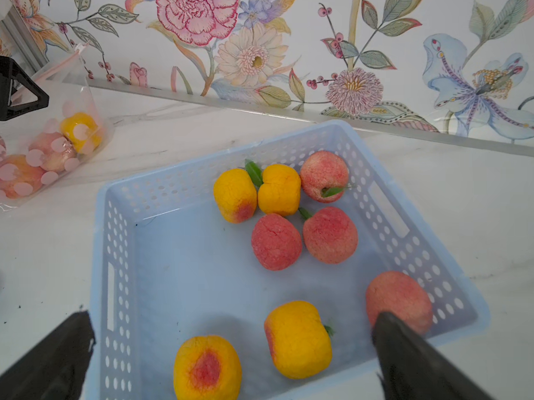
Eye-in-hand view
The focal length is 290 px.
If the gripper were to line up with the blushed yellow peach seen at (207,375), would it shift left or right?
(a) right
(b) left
b
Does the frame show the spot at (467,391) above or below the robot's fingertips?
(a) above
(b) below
b
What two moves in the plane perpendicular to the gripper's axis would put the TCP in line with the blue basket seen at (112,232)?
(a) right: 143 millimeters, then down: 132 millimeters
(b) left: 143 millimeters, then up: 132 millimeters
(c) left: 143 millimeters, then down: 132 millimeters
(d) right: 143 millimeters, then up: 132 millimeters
c
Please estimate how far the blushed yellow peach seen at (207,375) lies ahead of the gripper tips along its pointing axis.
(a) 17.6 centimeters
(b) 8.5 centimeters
b
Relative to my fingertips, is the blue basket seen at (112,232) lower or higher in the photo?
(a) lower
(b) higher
b
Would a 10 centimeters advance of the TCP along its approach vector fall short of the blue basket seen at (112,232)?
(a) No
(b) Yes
b
